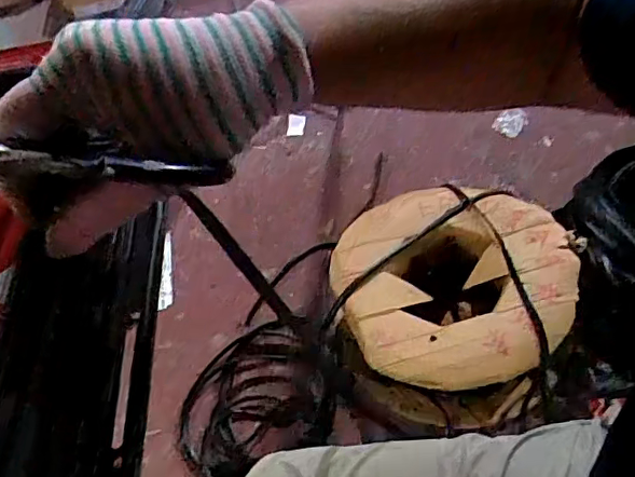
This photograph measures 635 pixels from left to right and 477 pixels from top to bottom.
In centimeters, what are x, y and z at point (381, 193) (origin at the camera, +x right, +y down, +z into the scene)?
(16.3, -11.5, 155.1)

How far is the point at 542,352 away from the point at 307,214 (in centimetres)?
71.1

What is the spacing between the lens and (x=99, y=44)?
24.2 cm

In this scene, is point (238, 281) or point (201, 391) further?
point (238, 281)

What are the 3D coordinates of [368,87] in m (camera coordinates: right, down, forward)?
(0.030, -0.089, 0.357)

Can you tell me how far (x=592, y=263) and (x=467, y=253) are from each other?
0.23 metres

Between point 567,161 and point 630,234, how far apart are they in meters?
0.37

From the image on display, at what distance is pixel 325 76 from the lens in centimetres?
33.4

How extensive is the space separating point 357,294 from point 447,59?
2.873 feet

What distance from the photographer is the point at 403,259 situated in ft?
4.07

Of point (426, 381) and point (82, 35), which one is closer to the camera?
point (82, 35)

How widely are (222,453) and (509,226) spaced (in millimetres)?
733

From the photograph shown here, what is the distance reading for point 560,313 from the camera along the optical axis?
1.07m

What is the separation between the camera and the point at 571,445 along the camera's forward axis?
58.0 centimetres

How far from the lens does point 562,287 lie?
43.50 inches

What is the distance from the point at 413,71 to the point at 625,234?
0.97 meters

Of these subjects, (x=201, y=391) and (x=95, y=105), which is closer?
(x=95, y=105)

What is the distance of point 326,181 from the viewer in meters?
1.50

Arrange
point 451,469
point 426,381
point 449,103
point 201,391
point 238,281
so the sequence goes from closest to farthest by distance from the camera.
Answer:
point 449,103 < point 451,469 < point 426,381 < point 201,391 < point 238,281

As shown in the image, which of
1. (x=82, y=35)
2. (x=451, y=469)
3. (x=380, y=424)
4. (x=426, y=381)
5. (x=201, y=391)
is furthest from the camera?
(x=201, y=391)

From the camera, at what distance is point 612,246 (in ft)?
3.80

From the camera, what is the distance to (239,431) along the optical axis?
1224 millimetres

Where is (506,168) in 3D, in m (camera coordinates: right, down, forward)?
(0.469, -0.173, 1.507)
